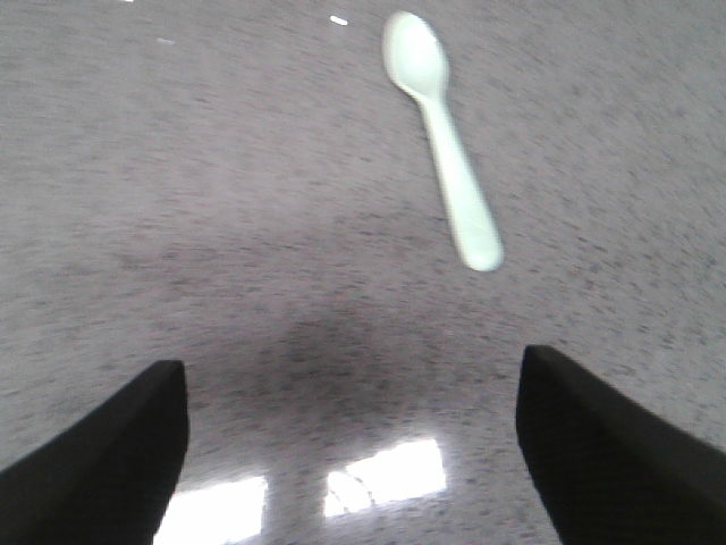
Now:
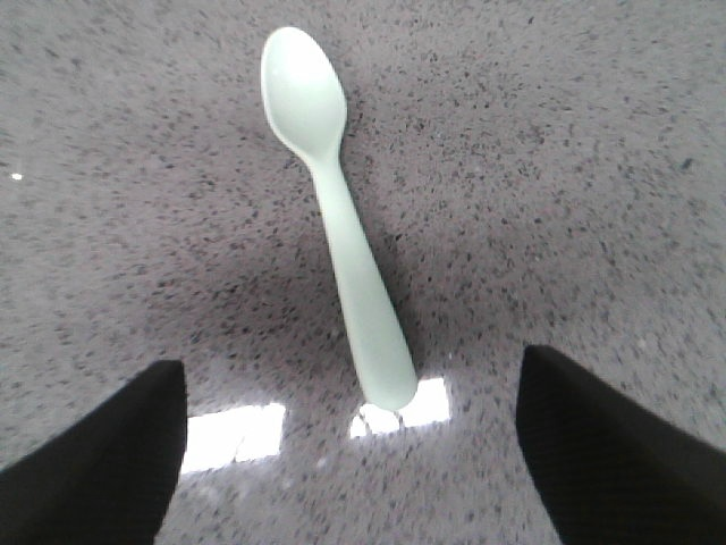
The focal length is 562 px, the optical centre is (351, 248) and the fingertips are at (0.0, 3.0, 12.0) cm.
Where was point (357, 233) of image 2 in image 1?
[460, 145]
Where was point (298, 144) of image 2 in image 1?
[411, 87]
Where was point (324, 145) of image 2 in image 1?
[431, 88]
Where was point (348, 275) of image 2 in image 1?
[454, 175]
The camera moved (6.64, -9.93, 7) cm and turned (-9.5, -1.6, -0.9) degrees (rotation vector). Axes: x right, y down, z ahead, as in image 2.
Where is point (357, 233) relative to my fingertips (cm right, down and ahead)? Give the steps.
Match in image 1: (460, 145)
Lens distortion: small
Without the rotation = (460, 145) rotated by (9.5, 1.6, 0.9) degrees = (484, 46)
Disparity in y = 46 − 233 = -187 px
Pixels from centre = 46 − 248 = -202 px
Depth = (focal length × move down − pixels from centre × move ahead) ÷ disparity = (562 × (-9.93) − (-202) × 7) ÷ (-187) = (-5580.66 − (-1414)) ÷ (-187) = -4166.66 ÷ (-187) = 22.3 cm
Right of the camera = (x − centre x) × depth ÷ focal length = (357 − 351) × 22.3 ÷ 562 = 0.2 cm
Down from the camera = (y − centre y) × depth ÷ focal length = (233 − 248) × 22.3 ÷ 562 = -0.6 cm
Offset = (right, down, depth) − fingertips = (0.2, -0.6, 22.3) − (0.0, 3.0, 12.0) = (0.2, -3.6, 10.3) cm
Between the fingers? no
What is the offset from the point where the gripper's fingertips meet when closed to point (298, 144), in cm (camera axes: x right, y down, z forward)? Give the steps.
Match in image 1: (411, 87)
Lens distortion: small
Without the rotation = (411, 87) rotated by (9.5, 1.6, 0.9) degrees = (435, -20)
Disparity in y = -20 − 144 = -164 px
Pixels from centre = -20 − 248 = -268 px
Depth = (focal length × move down − pixels from centre × move ahead) ÷ disparity = (562 × (-9.93) − (-268) × 7) ÷ (-164) = (-5580.66 − (-1876)) ÷ (-164) = -3704.66 ÷ (-164) = 22.6 cm
Right of the camera = (x − centre x) × depth ÷ focal length = (298 − 351) × 22.6 ÷ 562 = -2.1 cm
Down from the camera = (y − centre y) × depth ÷ focal length = (144 − 248) × 22.6 ÷ 562 = -4.2 cm
Offset = (right, down, depth) − fingertips = (-2.1, -4.2, 22.6) − (0.0, 3.0, 12.0) = (-2.1, -7.2, 10.6) cm
Between the fingers? no
